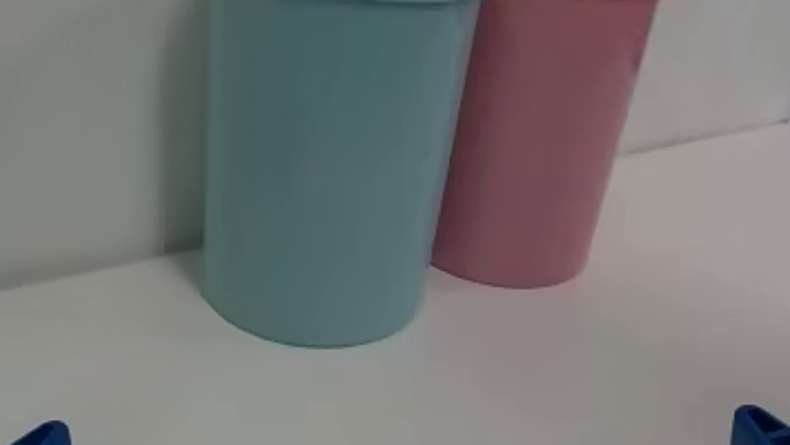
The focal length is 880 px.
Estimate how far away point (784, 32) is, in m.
0.970
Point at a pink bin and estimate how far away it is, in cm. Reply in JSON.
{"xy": [557, 58], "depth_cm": 56.6}
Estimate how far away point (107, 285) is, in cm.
57.7
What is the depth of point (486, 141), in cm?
59.9
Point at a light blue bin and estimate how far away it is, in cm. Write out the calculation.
Position in the image: (334, 103)
Opposite edges: (210, 123), (445, 161)
Size in the image = sqrt((445 - 210)^2 + (161 - 123)^2) = 238 px
Real size: about 14.2 cm
Distance = focal length * real size / size in the image = 880 * 14.2 / 238 = 52.5 cm
